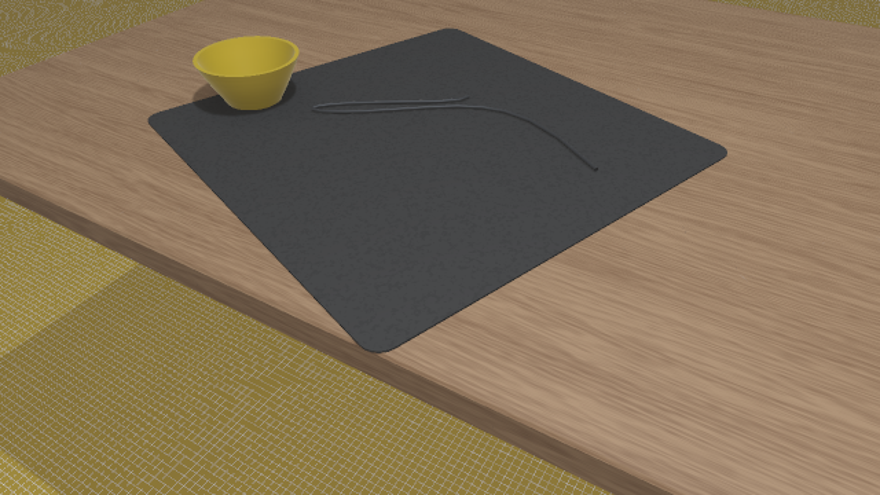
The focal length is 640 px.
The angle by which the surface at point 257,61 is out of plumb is 28°.
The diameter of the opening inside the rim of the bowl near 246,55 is 3.8 inches.
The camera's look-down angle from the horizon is 39°.
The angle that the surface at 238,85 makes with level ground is 64°.
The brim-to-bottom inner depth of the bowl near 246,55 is 1.7 inches.
